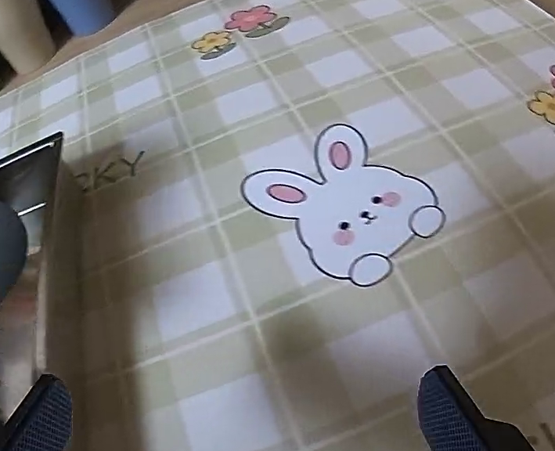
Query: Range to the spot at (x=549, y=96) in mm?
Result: 257mm
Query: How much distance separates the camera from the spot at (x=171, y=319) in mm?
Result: 217mm
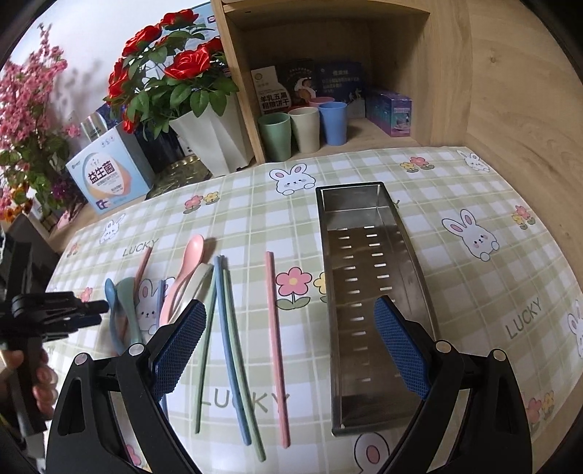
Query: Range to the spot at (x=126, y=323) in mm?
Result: 250mm
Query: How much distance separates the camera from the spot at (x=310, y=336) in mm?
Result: 210mm
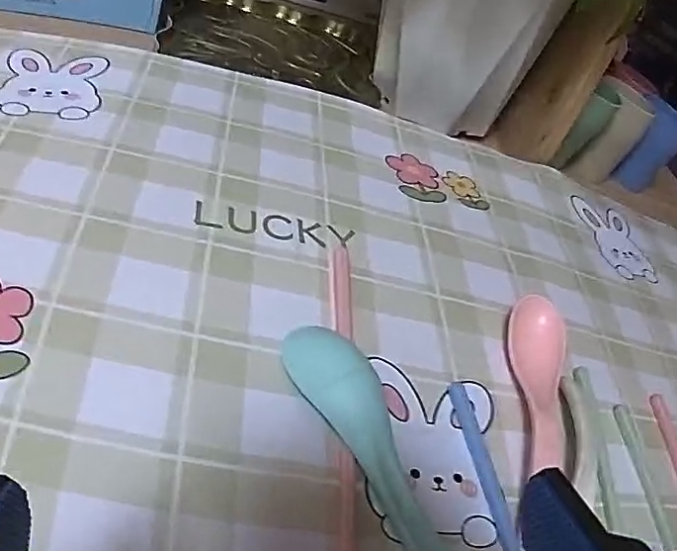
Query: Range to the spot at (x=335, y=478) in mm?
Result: 239mm
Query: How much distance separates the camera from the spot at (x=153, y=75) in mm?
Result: 408mm
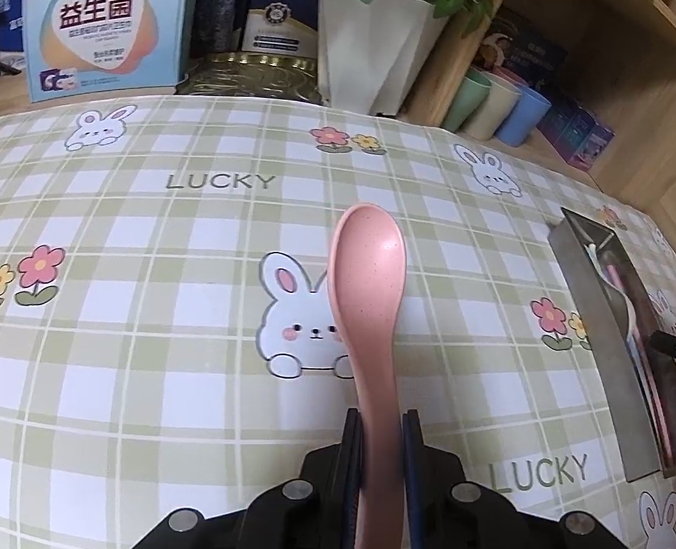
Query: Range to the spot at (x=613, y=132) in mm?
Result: 564mm
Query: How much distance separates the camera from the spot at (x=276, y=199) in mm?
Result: 300mm
